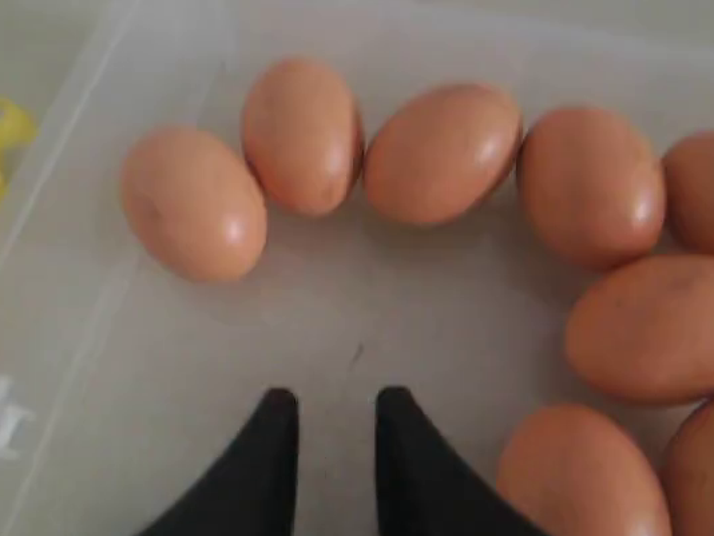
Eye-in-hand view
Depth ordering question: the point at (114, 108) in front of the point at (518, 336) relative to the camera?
no
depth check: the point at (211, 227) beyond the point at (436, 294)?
no
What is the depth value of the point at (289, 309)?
24.4 cm
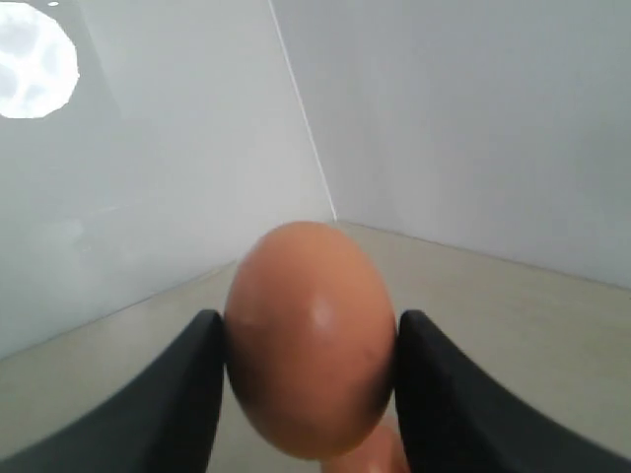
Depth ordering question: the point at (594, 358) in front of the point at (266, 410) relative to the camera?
no
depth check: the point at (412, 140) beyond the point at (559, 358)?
yes
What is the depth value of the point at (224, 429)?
38.8 cm
